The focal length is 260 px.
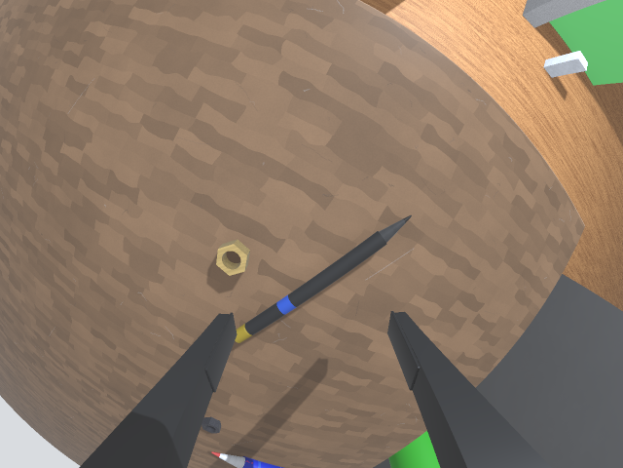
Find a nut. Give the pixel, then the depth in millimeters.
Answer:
(227, 262), 137 millimeters

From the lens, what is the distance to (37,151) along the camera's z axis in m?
0.113

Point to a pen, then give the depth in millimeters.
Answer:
(319, 281), 136 millimeters

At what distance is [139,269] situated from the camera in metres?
0.141

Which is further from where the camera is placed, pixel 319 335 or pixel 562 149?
pixel 562 149

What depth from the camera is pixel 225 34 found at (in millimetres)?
105

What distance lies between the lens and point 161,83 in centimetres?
11.1

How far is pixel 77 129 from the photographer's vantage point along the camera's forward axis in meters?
0.113

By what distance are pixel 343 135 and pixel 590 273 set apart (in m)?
2.294

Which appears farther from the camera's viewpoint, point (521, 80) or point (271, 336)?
point (521, 80)

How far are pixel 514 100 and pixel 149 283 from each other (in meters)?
1.380

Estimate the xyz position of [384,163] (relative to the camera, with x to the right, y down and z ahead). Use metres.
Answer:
(0.038, -0.036, 0.128)

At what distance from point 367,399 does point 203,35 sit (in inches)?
10.68

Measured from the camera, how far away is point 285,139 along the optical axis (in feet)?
0.405

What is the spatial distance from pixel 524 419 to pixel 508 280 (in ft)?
1.366

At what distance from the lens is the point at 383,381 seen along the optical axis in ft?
0.562

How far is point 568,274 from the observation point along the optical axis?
42.87 inches

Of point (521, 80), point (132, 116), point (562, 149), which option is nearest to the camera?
point (132, 116)

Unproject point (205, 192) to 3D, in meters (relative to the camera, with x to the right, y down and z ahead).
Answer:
(-0.056, -0.022, 0.129)
